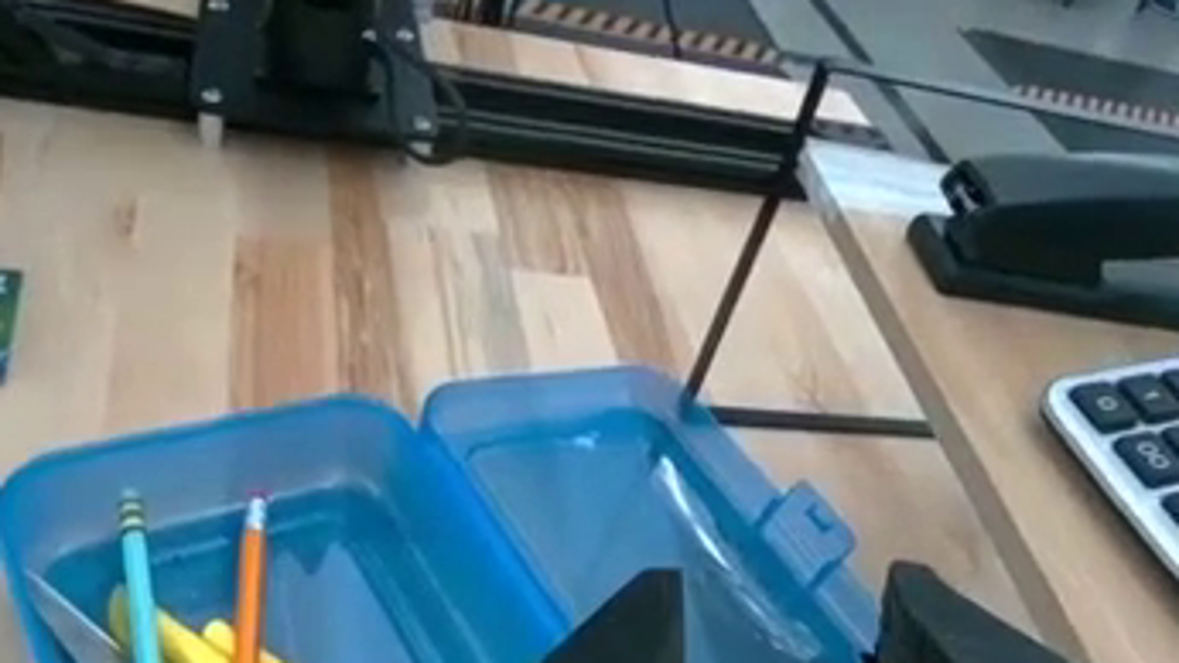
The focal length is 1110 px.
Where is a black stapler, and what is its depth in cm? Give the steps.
Pixel: (1061, 227)
Edges: (1115, 320), (1140, 155)
Size in the image = √((1140 − 1115)² + (320 − 155)²) = 167 px
Real size ≈ 5.8 cm
Depth = focal length × real size / size in the image = 1110 × 5.8 / 167 = 38.6 cm
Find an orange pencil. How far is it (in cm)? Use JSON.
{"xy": [258, 507], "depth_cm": 39.4}
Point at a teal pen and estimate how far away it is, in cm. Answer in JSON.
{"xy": [134, 545], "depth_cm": 35.9}
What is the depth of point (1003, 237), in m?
0.374
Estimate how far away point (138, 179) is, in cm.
54.4
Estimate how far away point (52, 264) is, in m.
0.479
